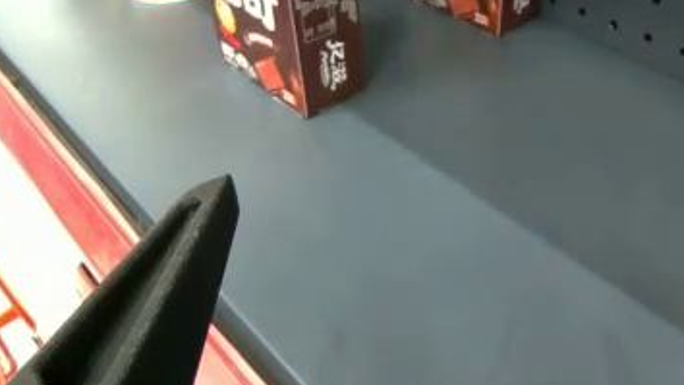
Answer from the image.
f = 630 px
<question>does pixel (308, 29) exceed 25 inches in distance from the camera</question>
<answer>No.</answer>
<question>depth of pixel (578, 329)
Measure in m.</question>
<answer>0.230</answer>
